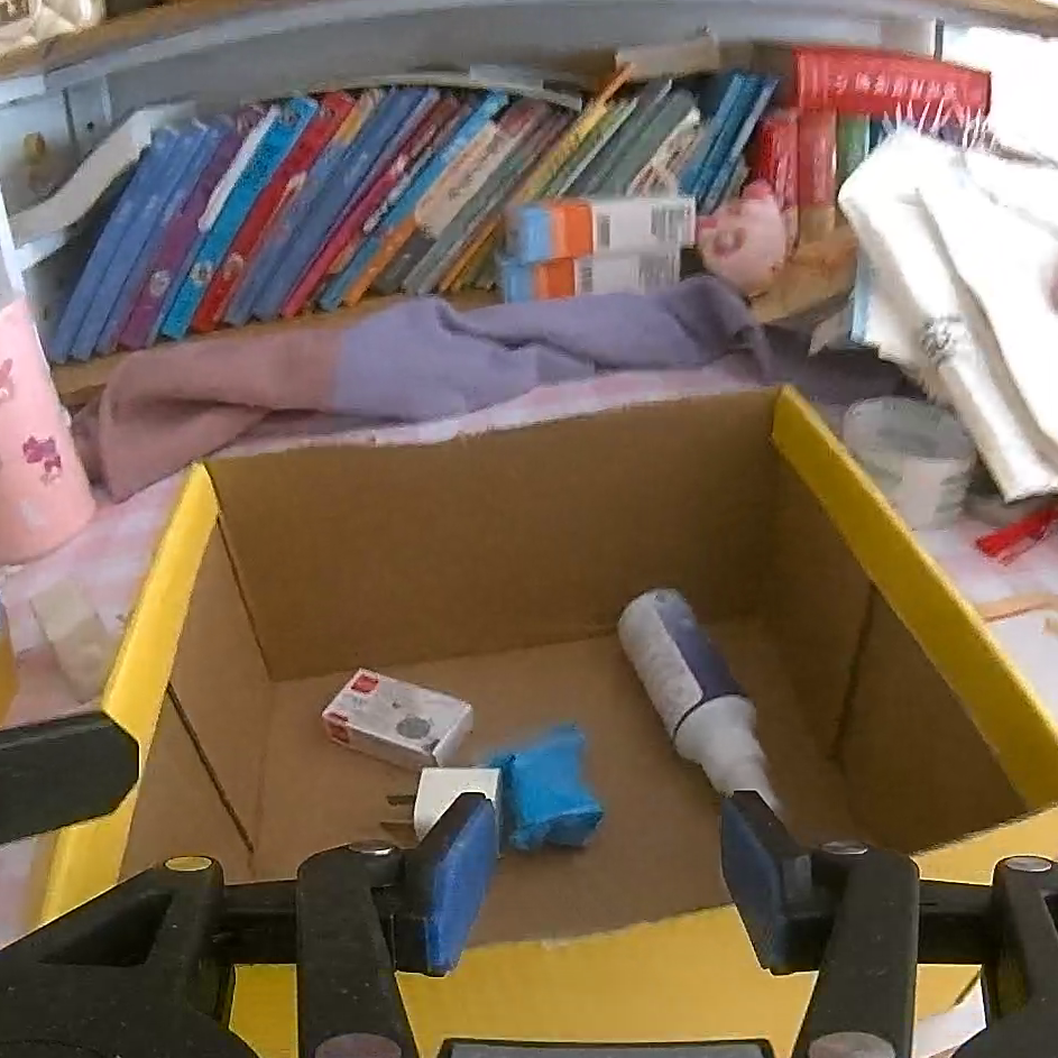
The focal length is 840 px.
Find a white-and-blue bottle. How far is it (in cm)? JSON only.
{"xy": [688, 673], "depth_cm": 31.8}
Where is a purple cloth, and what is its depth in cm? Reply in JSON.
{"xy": [452, 359], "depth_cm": 56.4}
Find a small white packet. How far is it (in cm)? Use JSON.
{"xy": [396, 724], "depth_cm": 32.5}
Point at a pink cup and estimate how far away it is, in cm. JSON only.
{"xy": [3, 426], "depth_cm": 40.8}
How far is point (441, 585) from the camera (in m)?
0.351
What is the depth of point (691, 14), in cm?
66.5
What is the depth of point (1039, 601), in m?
0.401
